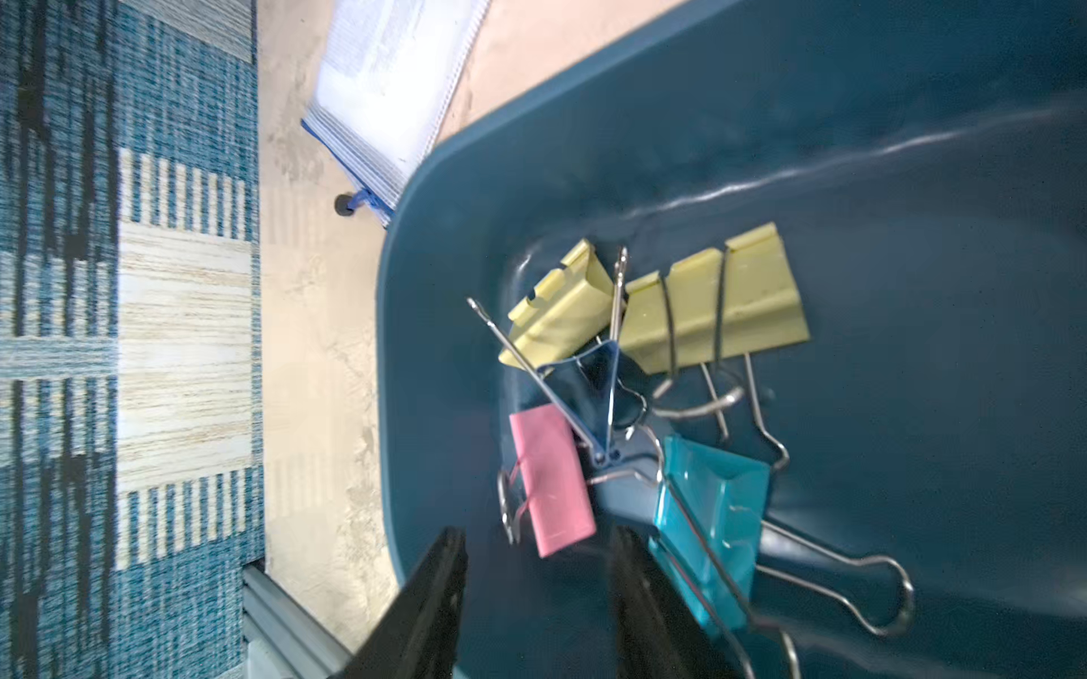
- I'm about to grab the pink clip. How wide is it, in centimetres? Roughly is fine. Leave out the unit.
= 2
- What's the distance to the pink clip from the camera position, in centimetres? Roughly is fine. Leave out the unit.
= 15
